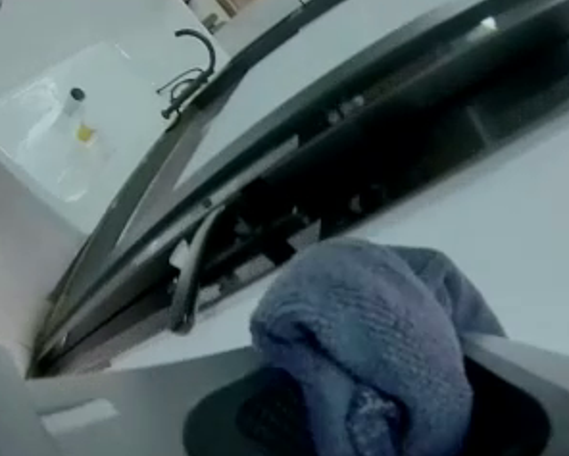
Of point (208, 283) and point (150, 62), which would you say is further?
point (150, 62)

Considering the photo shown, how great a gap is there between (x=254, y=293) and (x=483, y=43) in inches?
11.28

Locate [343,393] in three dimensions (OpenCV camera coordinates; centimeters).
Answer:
(1.3, 4.5, 7.5)

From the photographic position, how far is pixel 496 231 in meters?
0.13

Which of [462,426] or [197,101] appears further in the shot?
[197,101]

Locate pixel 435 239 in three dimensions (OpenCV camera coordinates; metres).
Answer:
(0.090, 0.009, 0.161)

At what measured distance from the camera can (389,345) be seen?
0.07 metres

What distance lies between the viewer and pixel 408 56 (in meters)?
0.22

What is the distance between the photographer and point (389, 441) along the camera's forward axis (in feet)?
0.23

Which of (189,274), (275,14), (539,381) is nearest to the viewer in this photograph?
(539,381)

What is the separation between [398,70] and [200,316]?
0.31m

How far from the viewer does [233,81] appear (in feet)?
5.68

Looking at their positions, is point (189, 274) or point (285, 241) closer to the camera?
point (189, 274)

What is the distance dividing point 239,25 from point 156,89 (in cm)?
129.5

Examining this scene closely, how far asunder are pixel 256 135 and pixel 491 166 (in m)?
0.24

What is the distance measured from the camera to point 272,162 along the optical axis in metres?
0.27

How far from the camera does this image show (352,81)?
0.25 metres

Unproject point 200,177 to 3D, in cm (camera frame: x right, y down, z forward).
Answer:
(-10.4, -5.9, 37.3)

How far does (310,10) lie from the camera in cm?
144.3

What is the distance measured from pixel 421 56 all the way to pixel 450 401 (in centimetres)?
25.0

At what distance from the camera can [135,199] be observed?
4.078ft

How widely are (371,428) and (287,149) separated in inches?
9.26

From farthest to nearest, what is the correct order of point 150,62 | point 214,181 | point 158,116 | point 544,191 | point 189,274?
point 150,62 > point 158,116 > point 214,181 > point 189,274 > point 544,191
